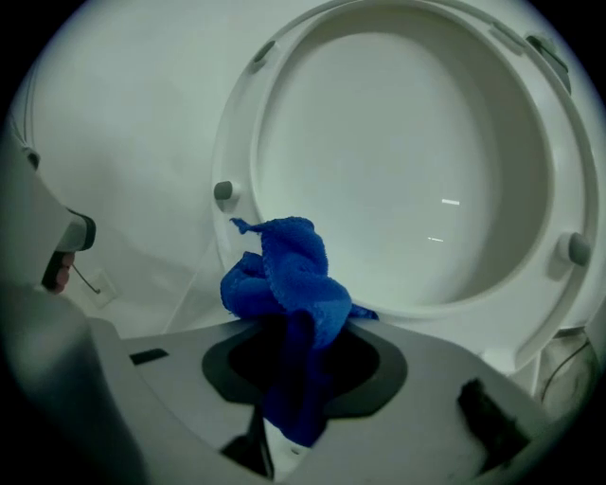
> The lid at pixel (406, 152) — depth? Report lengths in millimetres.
77 mm.
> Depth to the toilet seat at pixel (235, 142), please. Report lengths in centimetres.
That's 13.4 cm.
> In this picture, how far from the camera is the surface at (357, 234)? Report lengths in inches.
It's about 4.2 in away.
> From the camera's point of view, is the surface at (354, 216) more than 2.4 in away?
yes
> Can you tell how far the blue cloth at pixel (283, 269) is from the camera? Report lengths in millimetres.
93 mm.
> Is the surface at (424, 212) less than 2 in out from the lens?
no
